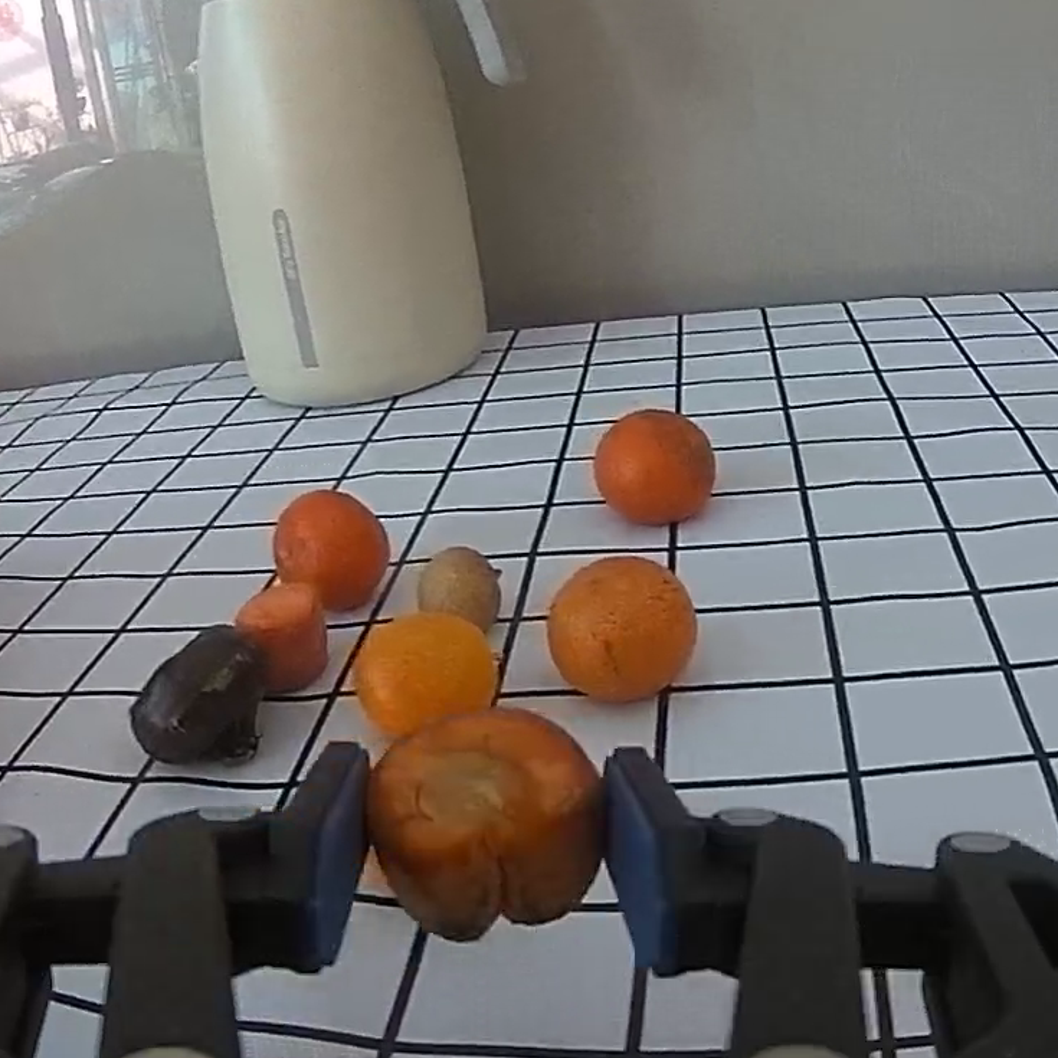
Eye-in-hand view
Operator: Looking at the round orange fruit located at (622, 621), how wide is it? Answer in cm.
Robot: 3.8
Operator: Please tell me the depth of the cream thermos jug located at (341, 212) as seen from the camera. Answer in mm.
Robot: 491
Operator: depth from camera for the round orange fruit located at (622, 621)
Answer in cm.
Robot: 26.7
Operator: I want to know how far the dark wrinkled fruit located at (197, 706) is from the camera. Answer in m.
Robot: 0.266
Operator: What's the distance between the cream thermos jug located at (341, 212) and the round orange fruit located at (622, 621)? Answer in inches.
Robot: 11.8
